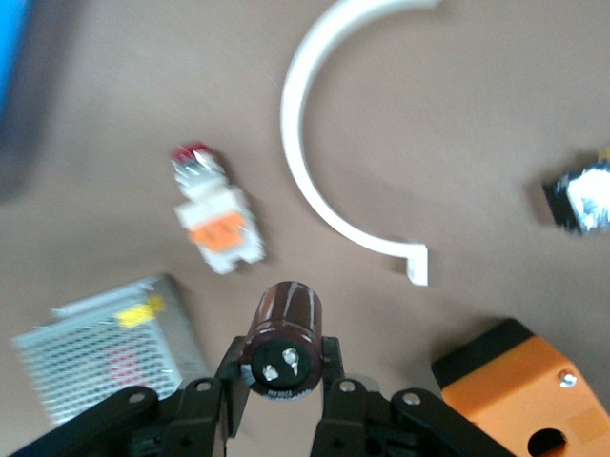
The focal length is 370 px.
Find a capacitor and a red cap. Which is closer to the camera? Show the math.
Capacitor: pixel (283, 333), depth ≈ 12.7 cm
Red cap: pixel (193, 151), depth ≈ 23.1 cm
Comparison: 12.7 < 23.1
Answer: capacitor
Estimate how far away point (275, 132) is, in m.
0.247
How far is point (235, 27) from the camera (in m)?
0.238
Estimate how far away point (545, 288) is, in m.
0.253
